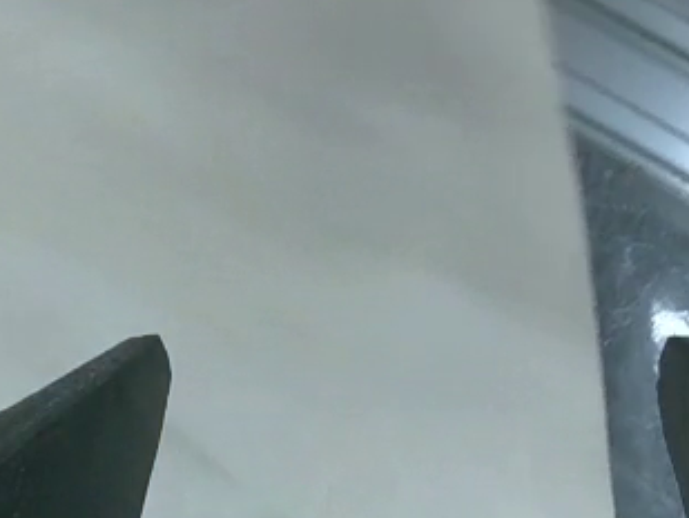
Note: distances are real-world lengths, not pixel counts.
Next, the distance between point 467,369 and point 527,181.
about 5.9 cm
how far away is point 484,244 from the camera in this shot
about 26.0 cm
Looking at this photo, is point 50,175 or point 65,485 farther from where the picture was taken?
point 50,175
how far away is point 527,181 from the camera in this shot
about 25.7 cm
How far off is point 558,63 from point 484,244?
about 5.8 cm
